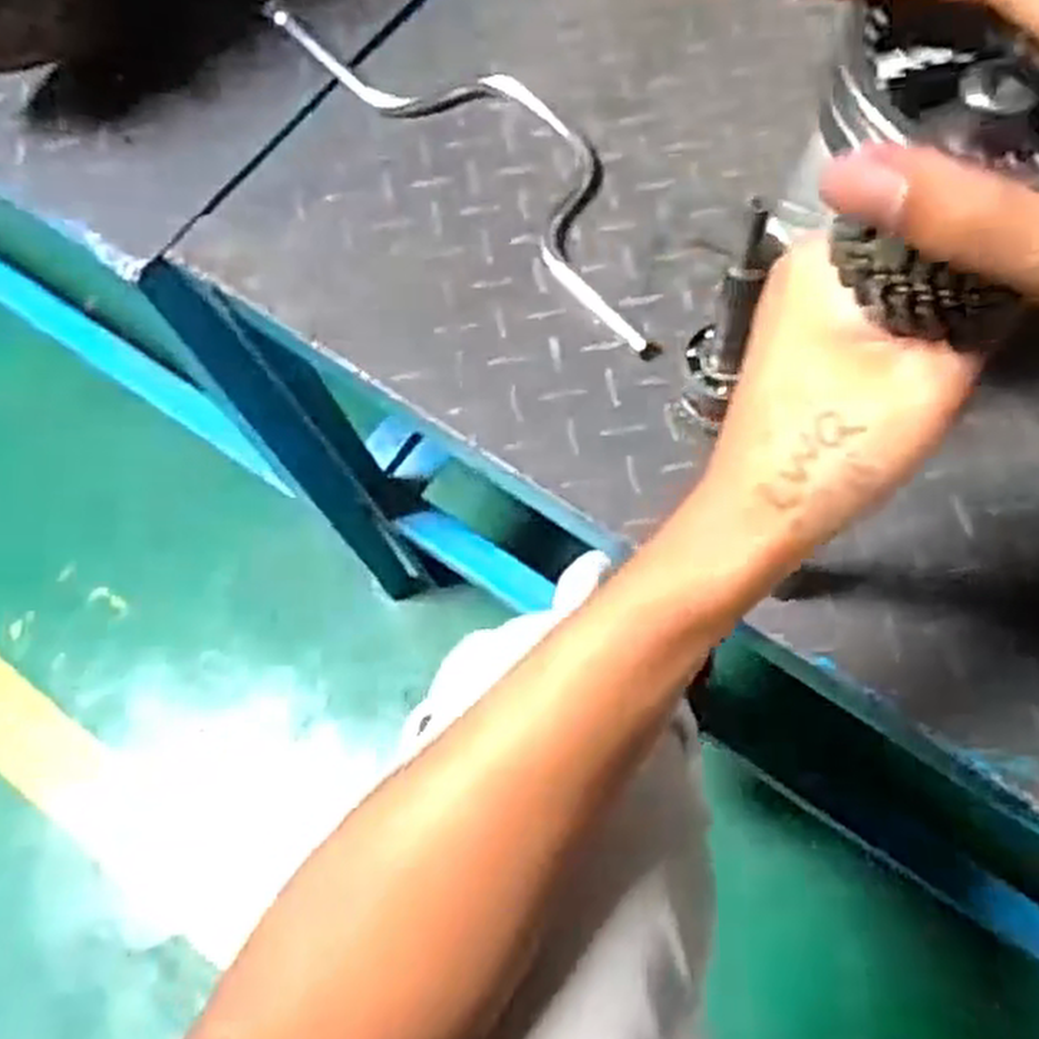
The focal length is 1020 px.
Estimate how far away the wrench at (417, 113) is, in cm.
65.8
